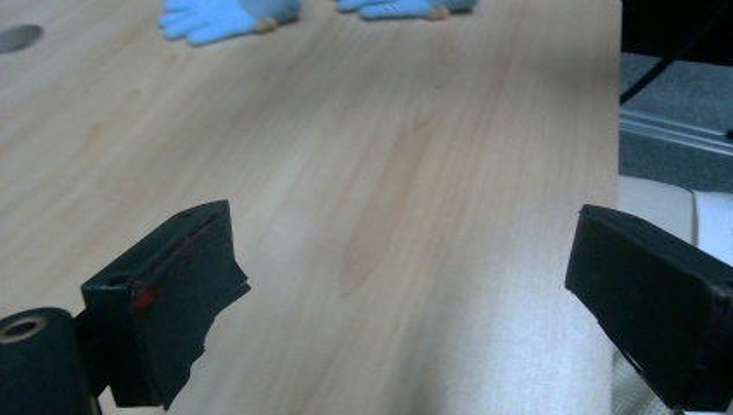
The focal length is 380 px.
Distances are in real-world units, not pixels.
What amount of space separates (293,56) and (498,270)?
0.780 ft

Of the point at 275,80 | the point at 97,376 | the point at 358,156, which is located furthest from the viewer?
the point at 275,80

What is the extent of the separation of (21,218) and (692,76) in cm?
151.5

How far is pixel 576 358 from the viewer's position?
17.1 cm

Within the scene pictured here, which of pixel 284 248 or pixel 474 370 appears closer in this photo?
pixel 474 370

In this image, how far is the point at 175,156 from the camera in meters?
0.253

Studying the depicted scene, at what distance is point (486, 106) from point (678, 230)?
14.4 centimetres

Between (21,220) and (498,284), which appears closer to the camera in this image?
(498,284)

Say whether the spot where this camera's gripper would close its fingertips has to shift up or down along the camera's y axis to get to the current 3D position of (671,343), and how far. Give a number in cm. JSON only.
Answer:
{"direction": "down", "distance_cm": 1.7}

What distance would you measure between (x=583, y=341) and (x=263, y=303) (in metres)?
0.156

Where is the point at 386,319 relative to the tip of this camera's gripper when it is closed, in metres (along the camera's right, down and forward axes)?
(0.000, 0.047, 0.071)

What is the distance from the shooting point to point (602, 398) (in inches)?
6.35

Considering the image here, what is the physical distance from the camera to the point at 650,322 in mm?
71

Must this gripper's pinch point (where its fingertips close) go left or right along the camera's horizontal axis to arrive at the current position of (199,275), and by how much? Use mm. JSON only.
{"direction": "left", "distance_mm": 45}

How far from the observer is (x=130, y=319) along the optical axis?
0.061 m

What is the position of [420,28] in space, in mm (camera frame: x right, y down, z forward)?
(48, -159, 331)

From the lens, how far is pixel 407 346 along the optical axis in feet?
0.581

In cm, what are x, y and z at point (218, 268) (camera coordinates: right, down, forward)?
(-3.4, 1.4, 8.6)

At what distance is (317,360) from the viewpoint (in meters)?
0.175

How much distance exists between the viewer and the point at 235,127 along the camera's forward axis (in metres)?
0.267

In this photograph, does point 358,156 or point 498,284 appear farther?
point 358,156

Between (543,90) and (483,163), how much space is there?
0.091m

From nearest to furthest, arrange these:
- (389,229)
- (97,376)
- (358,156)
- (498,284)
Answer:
(97,376) < (498,284) < (389,229) < (358,156)

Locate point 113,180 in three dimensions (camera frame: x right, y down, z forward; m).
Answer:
(-0.165, -0.018, 0.243)

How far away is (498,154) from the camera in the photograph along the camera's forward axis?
244mm

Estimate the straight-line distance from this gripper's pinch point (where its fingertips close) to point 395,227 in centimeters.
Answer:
10.2

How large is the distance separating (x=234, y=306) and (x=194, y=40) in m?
0.253
